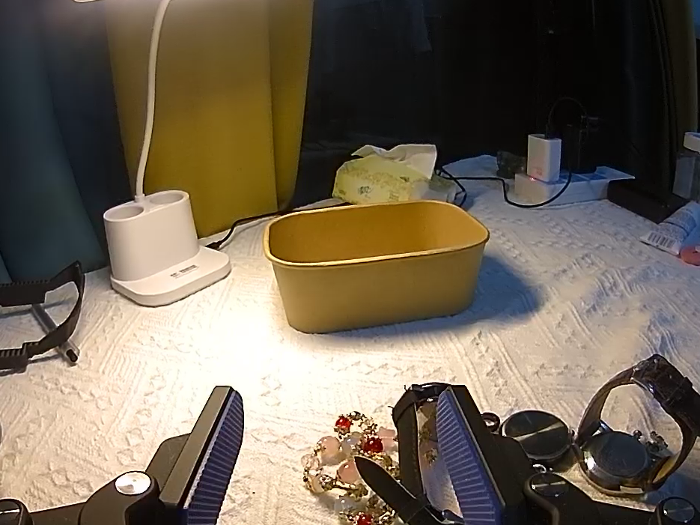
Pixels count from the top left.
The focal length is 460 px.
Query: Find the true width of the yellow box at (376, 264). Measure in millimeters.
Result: That'd be about 146mm.
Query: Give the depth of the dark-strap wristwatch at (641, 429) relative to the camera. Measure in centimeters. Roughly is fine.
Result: Close to 21cm.
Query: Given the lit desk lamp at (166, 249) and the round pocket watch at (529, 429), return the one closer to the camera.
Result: The round pocket watch is in front.
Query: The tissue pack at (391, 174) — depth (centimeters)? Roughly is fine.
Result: Maybe 50cm.
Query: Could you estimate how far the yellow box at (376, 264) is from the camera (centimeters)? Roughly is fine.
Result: Roughly 30cm from the viewpoint.
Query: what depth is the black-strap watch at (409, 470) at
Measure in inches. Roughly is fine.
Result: That's 7in.
